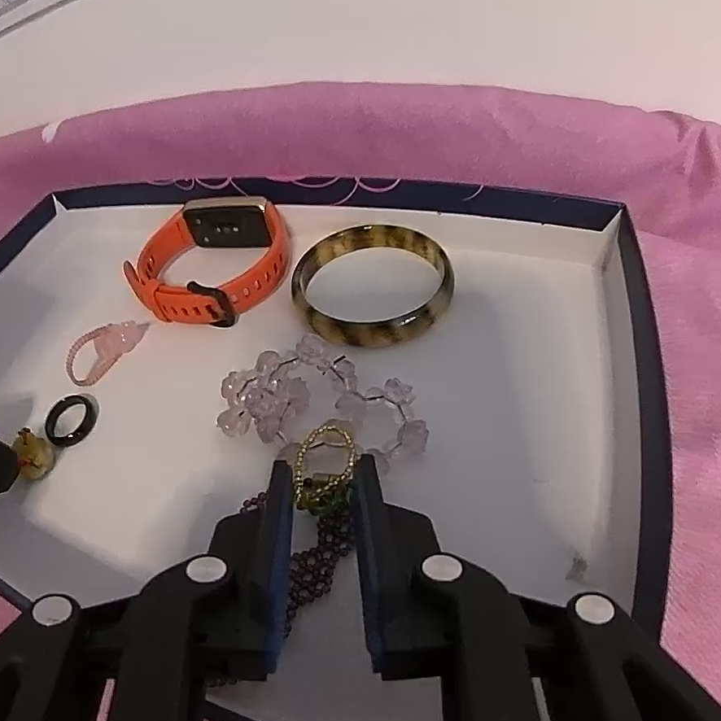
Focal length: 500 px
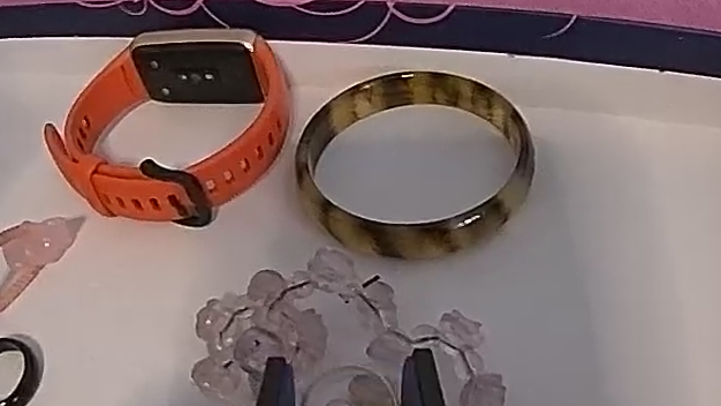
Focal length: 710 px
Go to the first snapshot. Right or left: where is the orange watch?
Left.
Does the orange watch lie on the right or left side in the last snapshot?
Left.
